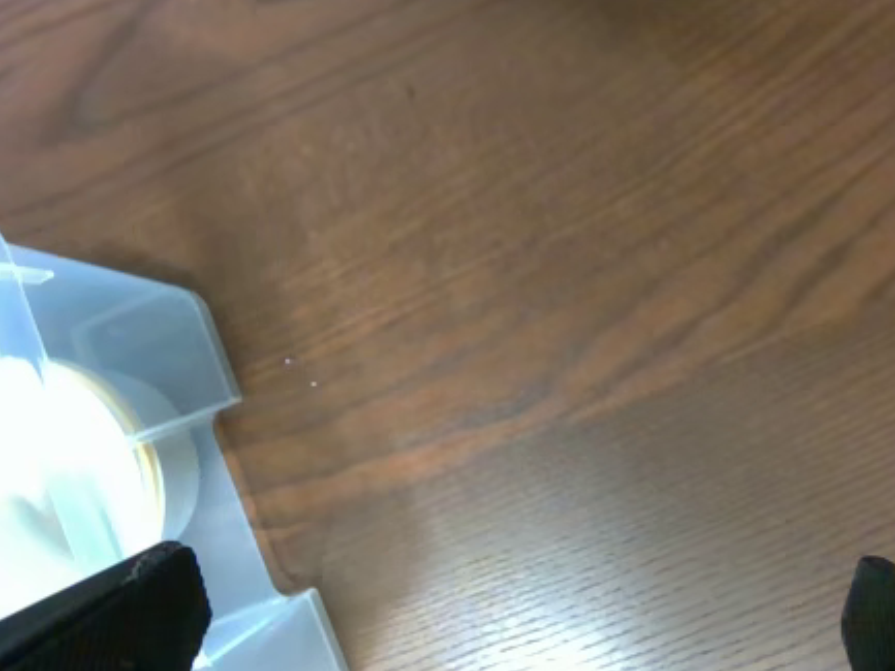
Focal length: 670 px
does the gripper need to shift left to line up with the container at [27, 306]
yes
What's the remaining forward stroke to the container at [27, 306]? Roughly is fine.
0.13 m
